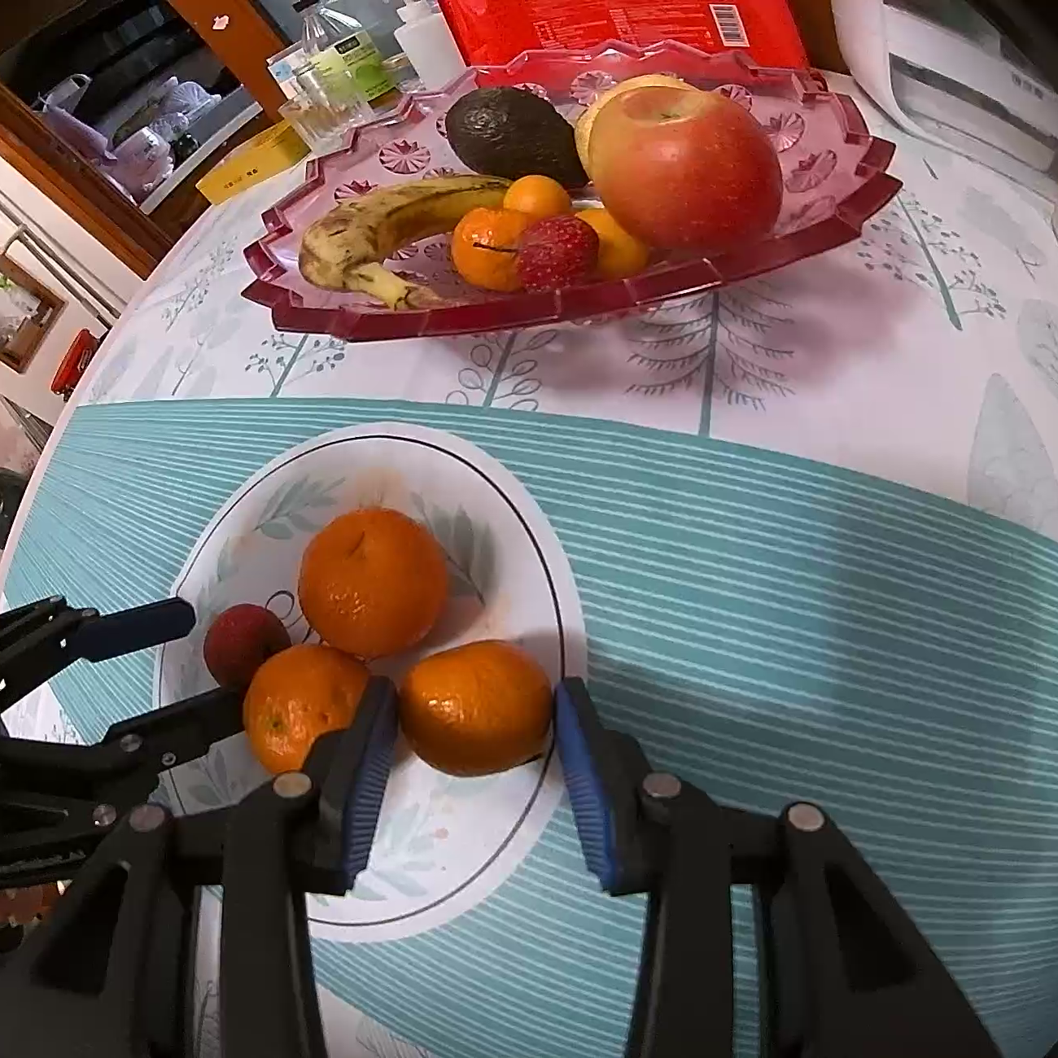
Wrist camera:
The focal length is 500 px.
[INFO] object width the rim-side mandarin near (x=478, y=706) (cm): 3.7
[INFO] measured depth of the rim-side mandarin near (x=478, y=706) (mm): 110
